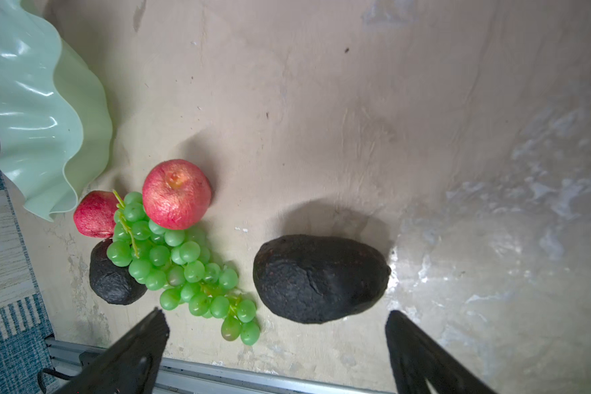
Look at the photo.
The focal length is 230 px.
Which word, left or right, makes 'the apple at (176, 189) is not to the ___ of the gripper' true from the camera's view?
Answer:
Right.
If the avocado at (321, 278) and the apple swapped places, which way would the apple have to move across the image, right or left?
Answer:
Right.
If you slide a card upward over the picture from the bottom, which of the avocado or the apple disappears sooner?
Answer:
The avocado.
